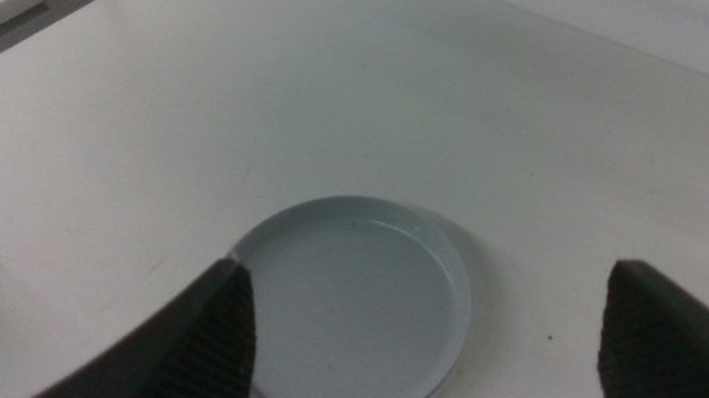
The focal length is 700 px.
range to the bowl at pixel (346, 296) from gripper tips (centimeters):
39.6
